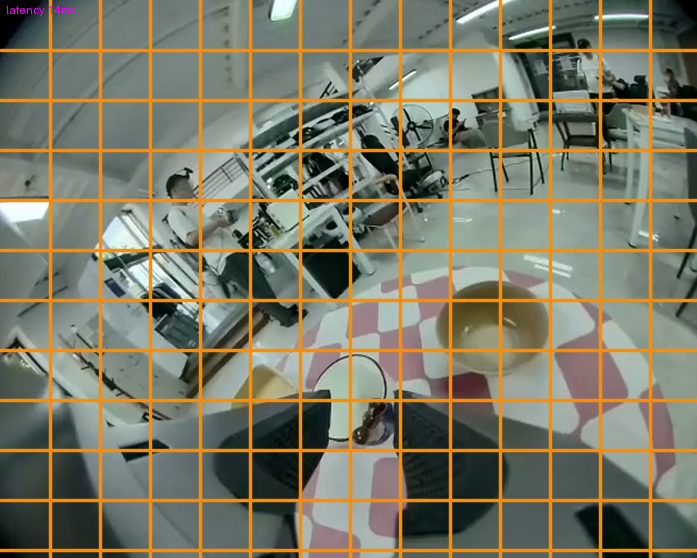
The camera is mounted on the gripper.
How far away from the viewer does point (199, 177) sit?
Estimated at 5.6 m.
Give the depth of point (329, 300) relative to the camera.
Close to 1.8 m.
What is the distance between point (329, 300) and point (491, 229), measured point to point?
Close to 1.6 m.
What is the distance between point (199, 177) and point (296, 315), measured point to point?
roughly 7.2 m
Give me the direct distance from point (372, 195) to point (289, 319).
Close to 2.6 m.
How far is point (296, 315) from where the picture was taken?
Somewhere near 2.0 m.
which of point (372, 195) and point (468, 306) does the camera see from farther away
Point (372, 195) is more distant.
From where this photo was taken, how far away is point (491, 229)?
1.4 m, roughly.
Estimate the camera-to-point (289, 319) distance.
That's 2.0 m.
